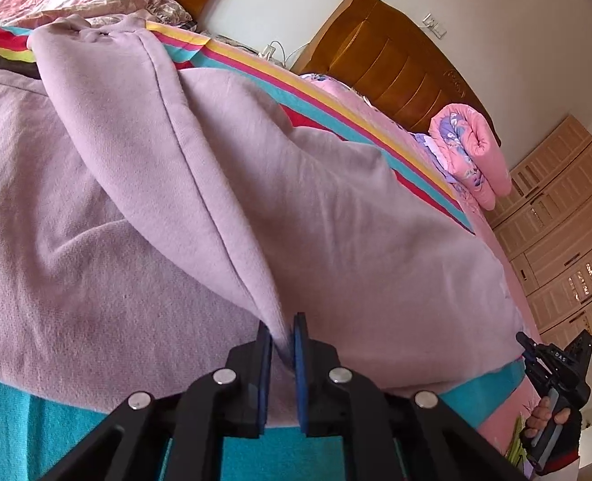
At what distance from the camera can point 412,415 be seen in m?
0.059

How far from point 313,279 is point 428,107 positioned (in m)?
1.798

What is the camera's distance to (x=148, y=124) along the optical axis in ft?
0.454

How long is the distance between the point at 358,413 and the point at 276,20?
1640 millimetres

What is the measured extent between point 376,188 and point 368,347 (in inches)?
7.19

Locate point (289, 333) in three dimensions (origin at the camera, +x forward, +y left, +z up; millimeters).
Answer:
(113, 2, -39)

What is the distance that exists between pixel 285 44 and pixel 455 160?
1139 mm

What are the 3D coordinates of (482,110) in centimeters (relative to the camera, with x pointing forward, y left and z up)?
(157.0, -139.9, 99.5)

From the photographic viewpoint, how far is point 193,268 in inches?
4.85

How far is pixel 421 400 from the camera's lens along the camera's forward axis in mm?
63

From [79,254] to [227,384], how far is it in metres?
0.090

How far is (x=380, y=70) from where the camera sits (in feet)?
4.222

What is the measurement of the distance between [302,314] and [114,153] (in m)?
0.130

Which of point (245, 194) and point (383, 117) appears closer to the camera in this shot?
point (245, 194)

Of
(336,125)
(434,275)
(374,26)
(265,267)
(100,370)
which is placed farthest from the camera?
(374,26)

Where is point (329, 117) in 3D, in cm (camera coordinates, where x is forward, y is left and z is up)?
(38.4, -5.1, 18.4)

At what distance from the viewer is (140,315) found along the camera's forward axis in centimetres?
10.4

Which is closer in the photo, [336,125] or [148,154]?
[148,154]

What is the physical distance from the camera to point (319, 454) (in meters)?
0.106

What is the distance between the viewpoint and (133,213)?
0.121 metres

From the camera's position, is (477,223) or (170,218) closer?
(170,218)

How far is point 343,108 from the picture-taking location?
1.527 feet

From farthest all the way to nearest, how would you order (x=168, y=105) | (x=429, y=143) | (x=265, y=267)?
(x=429, y=143) > (x=168, y=105) > (x=265, y=267)
